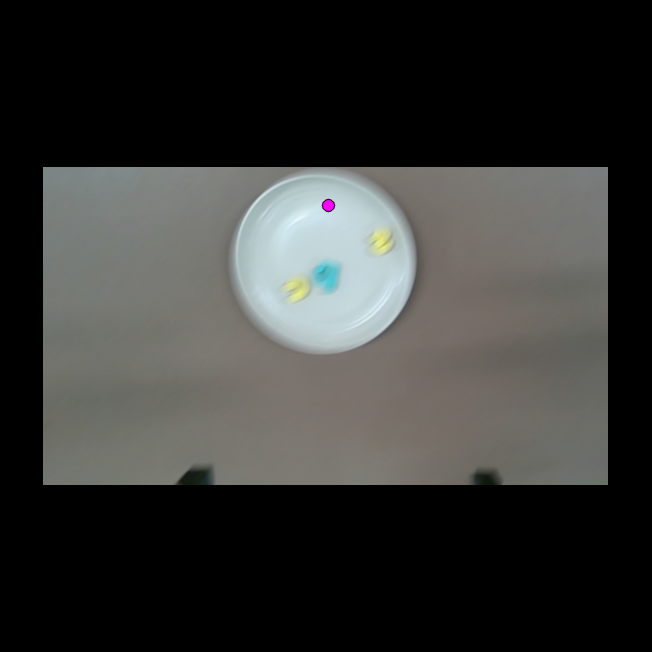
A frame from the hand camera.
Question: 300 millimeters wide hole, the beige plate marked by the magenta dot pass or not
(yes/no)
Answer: yes

